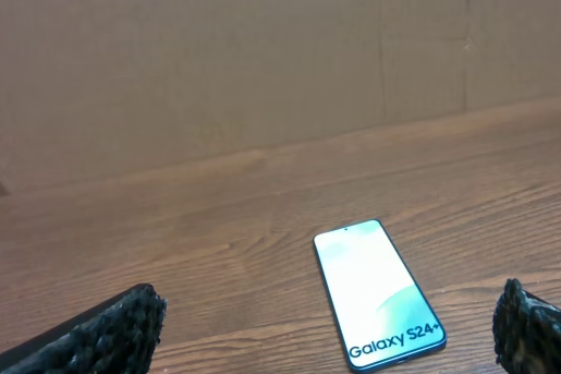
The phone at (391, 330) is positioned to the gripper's right.
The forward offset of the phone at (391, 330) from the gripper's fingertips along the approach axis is 121 millimeters.
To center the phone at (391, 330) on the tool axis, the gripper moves 46 millimeters to the right and 151 millimeters down.
